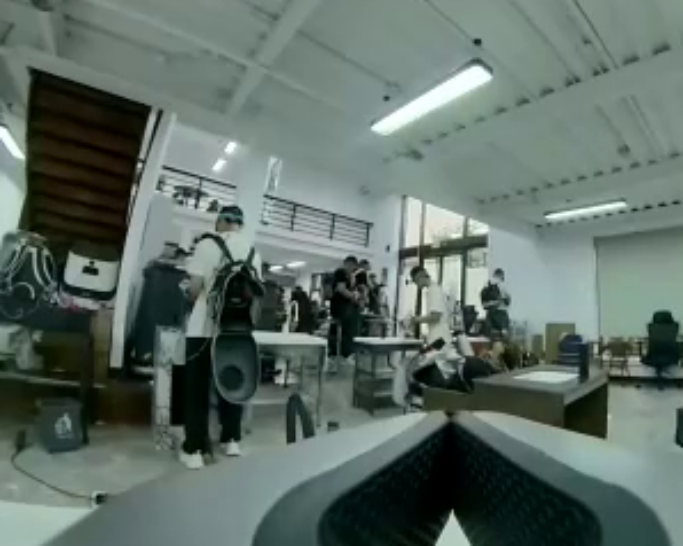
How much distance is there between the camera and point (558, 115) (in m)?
2.12

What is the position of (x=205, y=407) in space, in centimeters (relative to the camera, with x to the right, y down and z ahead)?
(-88.2, 83.9, 222.3)

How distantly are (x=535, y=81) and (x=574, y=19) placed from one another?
667 mm

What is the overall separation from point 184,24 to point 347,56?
4.017ft

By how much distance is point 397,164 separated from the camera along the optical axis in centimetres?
404.0

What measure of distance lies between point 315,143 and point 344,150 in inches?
14.38

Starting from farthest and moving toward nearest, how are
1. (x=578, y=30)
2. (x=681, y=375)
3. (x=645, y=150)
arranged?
(x=681, y=375)
(x=645, y=150)
(x=578, y=30)

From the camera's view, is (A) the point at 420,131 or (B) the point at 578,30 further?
(A) the point at 420,131

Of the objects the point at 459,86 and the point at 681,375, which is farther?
the point at 681,375

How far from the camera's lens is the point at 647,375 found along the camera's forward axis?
3.72 meters

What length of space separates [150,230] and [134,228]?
1.25 m

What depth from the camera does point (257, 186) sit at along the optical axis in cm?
332.2

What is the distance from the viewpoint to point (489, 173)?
12.418ft

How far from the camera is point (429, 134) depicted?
321.2 cm

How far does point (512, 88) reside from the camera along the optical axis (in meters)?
2.21

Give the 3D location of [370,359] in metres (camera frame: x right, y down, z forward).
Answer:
(0.275, 0.902, 3.648)

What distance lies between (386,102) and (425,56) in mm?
716

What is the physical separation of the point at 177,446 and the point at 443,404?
1830 mm

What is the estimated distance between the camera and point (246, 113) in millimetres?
3195

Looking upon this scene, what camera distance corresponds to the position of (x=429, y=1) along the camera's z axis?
5.354 feet

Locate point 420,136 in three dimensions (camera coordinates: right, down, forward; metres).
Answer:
(0.751, -1.388, 3.279)

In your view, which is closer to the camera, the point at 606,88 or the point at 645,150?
the point at 606,88

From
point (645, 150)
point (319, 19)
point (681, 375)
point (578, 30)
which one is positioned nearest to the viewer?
point (578, 30)
